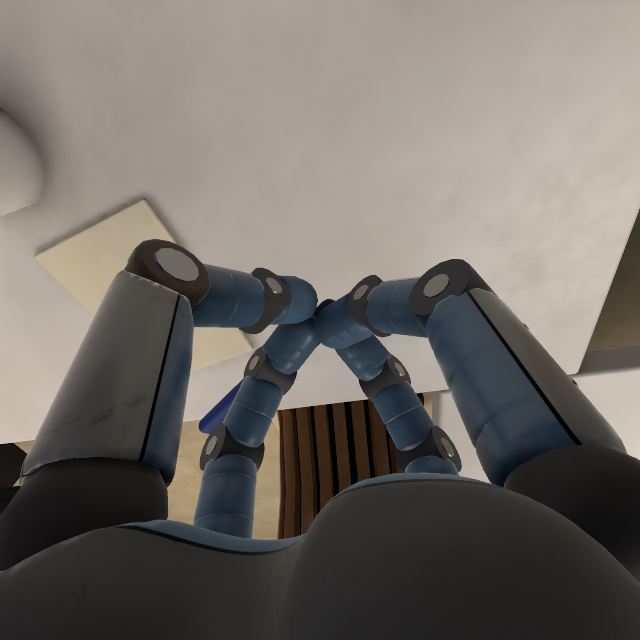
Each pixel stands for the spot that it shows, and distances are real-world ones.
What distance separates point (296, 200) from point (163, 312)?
279 millimetres

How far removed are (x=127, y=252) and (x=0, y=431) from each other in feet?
1.601

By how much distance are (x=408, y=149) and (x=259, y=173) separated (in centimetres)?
14.4

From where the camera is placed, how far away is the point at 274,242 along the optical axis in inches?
13.88

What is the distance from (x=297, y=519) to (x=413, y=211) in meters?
0.738

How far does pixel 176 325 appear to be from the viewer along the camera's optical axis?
76 millimetres

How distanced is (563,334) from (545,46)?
0.325 meters

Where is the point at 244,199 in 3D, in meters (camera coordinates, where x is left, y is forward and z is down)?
(0.078, 0.326, -0.124)

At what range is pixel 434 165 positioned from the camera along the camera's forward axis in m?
0.306

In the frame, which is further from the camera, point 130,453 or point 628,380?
point 628,380

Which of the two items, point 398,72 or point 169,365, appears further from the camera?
point 398,72

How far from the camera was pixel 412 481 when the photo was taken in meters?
0.036

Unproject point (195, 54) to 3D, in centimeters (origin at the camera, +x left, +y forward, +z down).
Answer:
(10.2, 26.0, -21.8)

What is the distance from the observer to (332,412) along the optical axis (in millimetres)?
915

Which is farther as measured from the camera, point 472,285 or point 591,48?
point 591,48

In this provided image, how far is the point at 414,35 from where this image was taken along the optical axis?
0.252 metres

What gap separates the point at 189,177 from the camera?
1.032 ft

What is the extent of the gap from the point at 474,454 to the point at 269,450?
150.3 cm

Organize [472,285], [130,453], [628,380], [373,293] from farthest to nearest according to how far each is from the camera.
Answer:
[628,380], [373,293], [472,285], [130,453]

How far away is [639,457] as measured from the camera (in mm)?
586

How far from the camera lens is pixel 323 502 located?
758 mm

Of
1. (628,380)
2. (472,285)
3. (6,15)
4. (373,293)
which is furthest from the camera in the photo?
(628,380)

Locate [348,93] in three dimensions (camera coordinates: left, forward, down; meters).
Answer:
(-0.025, 0.274, -0.196)
